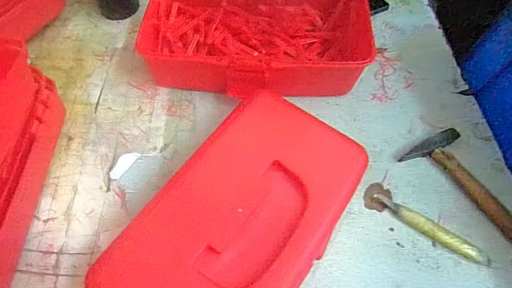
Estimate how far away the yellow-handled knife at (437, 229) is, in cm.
40.2
